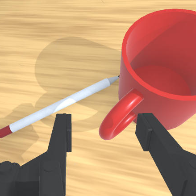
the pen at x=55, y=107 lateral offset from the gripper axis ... 3 centimetres left
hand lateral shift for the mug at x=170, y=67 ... 8 centimetres right
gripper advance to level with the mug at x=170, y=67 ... 10 centimetres
